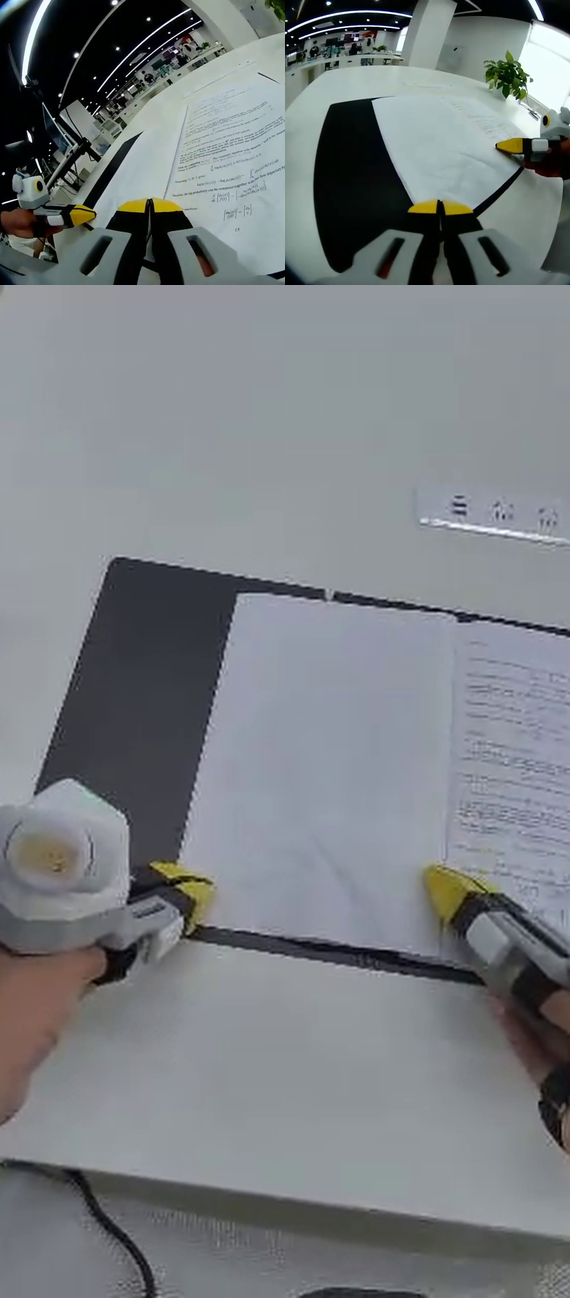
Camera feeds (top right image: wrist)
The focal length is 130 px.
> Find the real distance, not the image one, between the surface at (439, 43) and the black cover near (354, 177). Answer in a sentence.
The straight-line distance between the surface at (439, 43) and the black cover near (354, 177) is 3.192 m.
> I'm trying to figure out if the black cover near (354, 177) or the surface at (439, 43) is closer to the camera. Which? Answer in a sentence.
Between the black cover near (354, 177) and the surface at (439, 43), the one closer to the camera is the black cover near (354, 177).
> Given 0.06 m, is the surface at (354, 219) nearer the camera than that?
no
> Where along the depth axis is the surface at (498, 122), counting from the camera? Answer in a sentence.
The distance between the camera and the surface at (498, 122) comes out to 0.320 m.
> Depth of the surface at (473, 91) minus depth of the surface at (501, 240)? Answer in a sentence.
From the camera, the surface at (473, 91) is more distant than the surface at (501, 240) by 0.592 m.
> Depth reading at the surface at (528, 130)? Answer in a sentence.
The distance from the camera to the surface at (528, 130) is 0.401 m.
